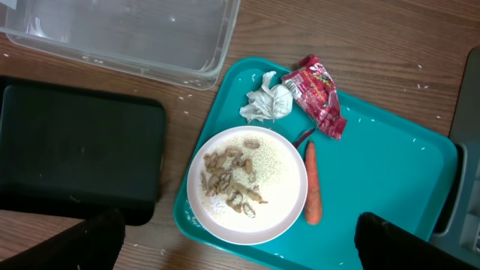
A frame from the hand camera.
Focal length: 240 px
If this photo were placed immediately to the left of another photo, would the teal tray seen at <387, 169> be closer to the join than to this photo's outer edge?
yes
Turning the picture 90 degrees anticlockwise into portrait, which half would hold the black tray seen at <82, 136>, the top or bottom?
bottom
